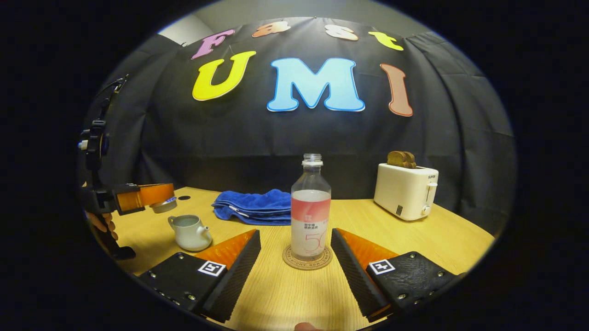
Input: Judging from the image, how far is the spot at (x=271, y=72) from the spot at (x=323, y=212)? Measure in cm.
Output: approximately 63.7 cm
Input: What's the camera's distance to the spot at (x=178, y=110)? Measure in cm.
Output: approximately 57.2 cm
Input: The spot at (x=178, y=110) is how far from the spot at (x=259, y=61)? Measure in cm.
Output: approximately 53.9 cm
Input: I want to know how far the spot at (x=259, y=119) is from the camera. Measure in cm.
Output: approximately 54.1 cm
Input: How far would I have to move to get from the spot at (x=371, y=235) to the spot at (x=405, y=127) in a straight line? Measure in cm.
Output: approximately 51.5 cm
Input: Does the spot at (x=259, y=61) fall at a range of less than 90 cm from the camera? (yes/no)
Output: yes
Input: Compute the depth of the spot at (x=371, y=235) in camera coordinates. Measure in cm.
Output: approximately 28.1 cm
